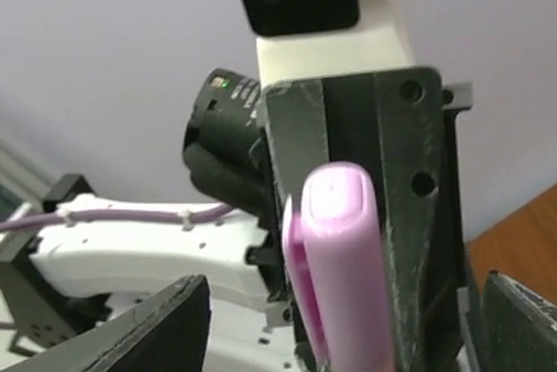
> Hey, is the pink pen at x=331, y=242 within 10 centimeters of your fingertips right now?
yes
